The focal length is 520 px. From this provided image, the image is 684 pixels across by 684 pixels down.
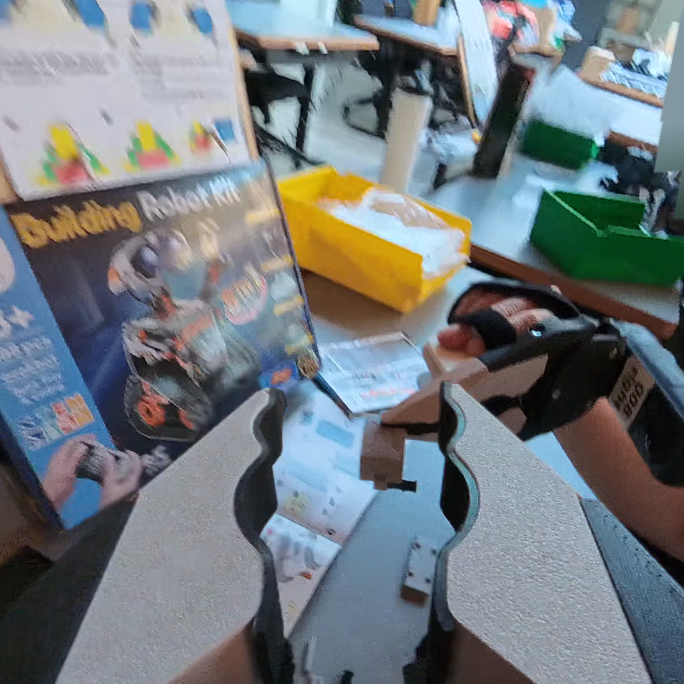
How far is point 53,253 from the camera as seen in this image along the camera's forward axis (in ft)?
1.27

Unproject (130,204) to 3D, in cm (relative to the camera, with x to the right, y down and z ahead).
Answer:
(-16.1, -9.8, 43.5)

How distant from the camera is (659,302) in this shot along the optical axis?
1.01m

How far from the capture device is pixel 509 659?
5.9 centimetres

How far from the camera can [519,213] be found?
129.2 centimetres

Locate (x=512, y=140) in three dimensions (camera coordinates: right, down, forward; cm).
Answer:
(45.9, -50.5, 147.4)

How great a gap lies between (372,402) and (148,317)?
27.1 cm

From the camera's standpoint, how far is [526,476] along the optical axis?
0.308 feet

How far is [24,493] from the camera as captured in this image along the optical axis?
1.222 feet

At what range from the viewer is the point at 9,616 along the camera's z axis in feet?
0.23

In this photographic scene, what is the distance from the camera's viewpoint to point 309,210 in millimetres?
816

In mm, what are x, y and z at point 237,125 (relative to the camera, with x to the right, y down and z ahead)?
(-113, -230, 645)

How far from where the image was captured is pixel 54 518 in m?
0.37
